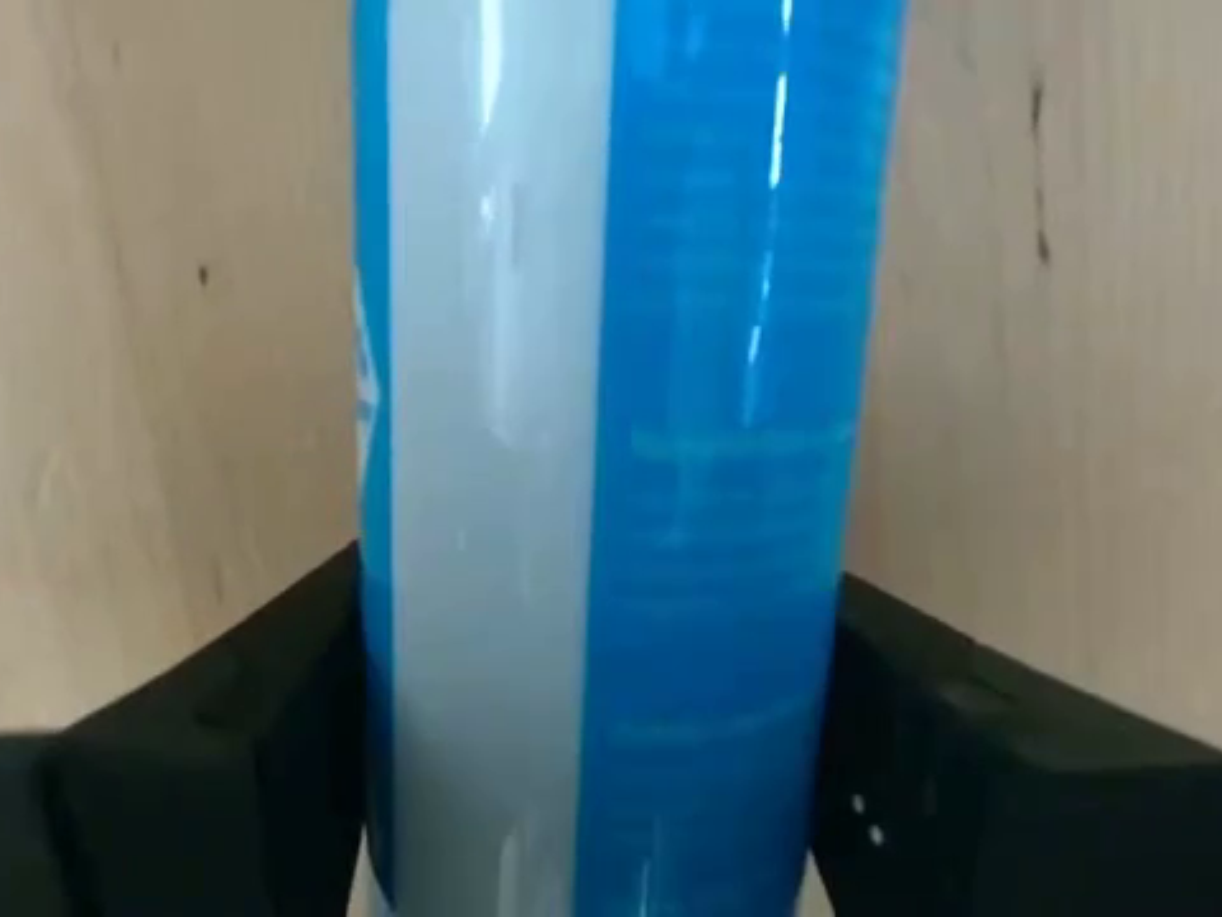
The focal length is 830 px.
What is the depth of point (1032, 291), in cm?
9.2
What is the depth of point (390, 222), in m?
0.066
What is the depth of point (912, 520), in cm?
9.4
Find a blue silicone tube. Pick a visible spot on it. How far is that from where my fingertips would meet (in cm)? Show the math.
Where the fingertips would meet: pixel (570, 604), depth ≈ 10.9 cm
Blue silicone tube: pixel (622, 149), depth ≈ 6.0 cm
Ahead = object depth - fingertip depth = 6.0 - 10.9 = -4.9 cm
Right of the fingertips ≈ -0.1 cm
Down from the fingertips ≈ -4.1 cm
Straight-line distance = √(ahead² + right² + down²) = √((-4.9)² + (-0.1)² + (-4.1)²) = 6.4 cm
